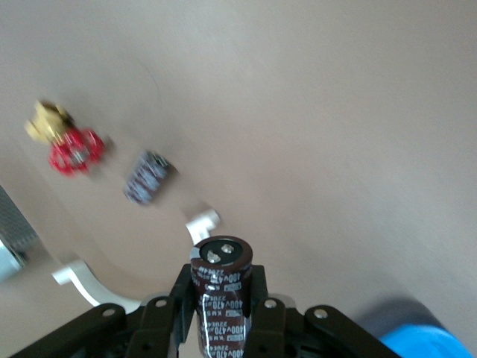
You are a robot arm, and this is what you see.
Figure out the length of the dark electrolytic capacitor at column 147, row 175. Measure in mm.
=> 52 millimetres.
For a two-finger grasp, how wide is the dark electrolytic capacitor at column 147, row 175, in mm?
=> 29 millimetres.
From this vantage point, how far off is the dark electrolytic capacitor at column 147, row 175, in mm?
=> 274 millimetres.
